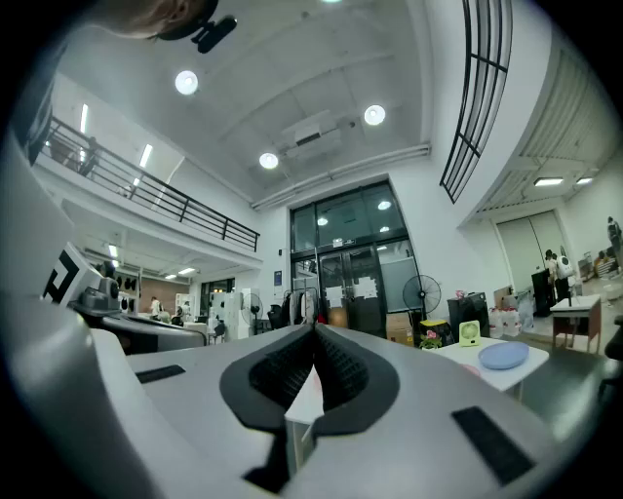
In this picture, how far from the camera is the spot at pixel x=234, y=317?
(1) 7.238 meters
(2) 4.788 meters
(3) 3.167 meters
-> 2
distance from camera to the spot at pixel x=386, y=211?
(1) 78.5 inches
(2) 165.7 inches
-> 2
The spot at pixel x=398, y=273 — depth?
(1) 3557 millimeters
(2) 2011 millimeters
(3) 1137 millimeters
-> 1
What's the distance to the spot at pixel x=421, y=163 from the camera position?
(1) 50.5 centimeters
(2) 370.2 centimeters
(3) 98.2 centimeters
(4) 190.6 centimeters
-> 2
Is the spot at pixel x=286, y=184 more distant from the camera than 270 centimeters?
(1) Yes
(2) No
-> 1
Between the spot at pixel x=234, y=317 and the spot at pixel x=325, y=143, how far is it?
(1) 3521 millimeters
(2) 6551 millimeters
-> 2
